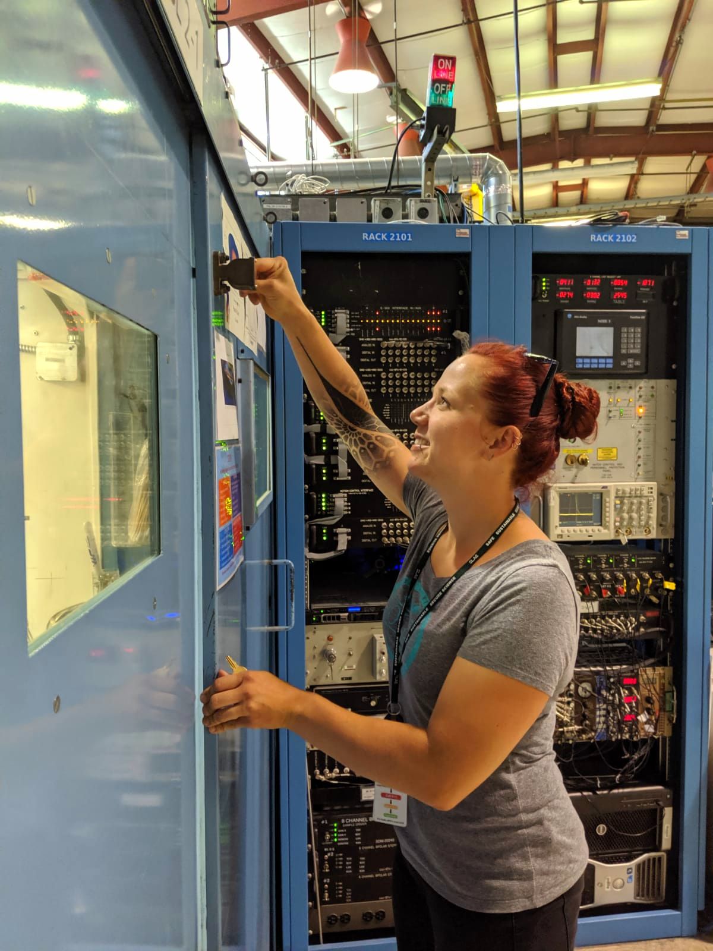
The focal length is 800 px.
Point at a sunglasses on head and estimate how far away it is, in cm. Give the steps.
Pixel: (545, 381)
Edges: (537, 415), (546, 356)
Size in the image = √((546 − 537)² + (415 − 356)²) = 60 px
True size ≈ 10.6 cm
Depth = focal length × true size ÷ size in the image = 800 × 10.6 ÷ 60 = 141.3 cm
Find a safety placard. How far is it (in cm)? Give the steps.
Pixel: (227, 513)
Edges: (221, 587), (229, 446)
Size in the image = √((229 − 221)² + (587 − 446)²) = 141 px
True size ≈ 23.9 cm
Depth = focal length × true size ÷ size in the image = 800 × 23.9 ÷ 141 = 135.6 cm
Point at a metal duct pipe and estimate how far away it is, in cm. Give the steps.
Pixel: (407, 175)
Edges: (253, 167), (511, 185)
Size in the image = √((511 − 253)² + (185 − 167)²) = 259 px
True size ≈ 98.8 cm
Depth = focal length × true size ÷ size in the image = 800 × 98.8 ÷ 259 = 305.2 cm
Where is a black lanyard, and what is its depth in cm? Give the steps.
Pixel: (432, 601)
Edges: (387, 709), (516, 498)
Size in the image = √((516 − 387)² + (709 − 498)²) = 247 px
True size ≈ 46.9 cm
Depth = focal length × true size ÷ size in the image = 800 × 46.9 ÷ 247 = 151.9 cm
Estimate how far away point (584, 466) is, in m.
2.470
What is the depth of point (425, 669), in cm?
140.0
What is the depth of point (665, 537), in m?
2.470
